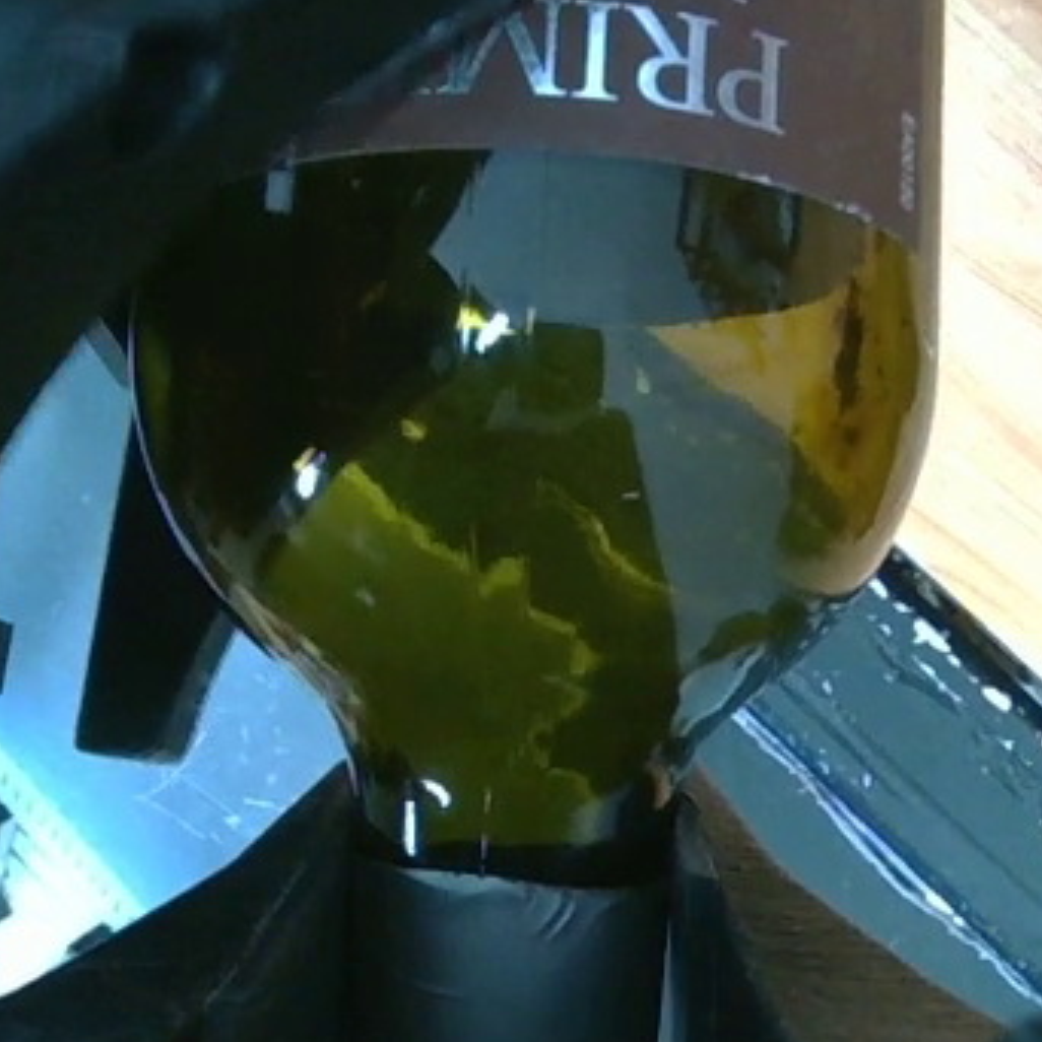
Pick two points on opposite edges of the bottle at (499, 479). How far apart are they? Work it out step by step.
Real size ≈ 6.5 cm
Endpoints: (254, 632), (930, 213)
Apparent size = √((930 − 254)² + (632 − 213)²) = 795 px
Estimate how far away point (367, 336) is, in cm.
9.5
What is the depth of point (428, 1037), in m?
0.111
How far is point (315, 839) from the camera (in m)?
0.113
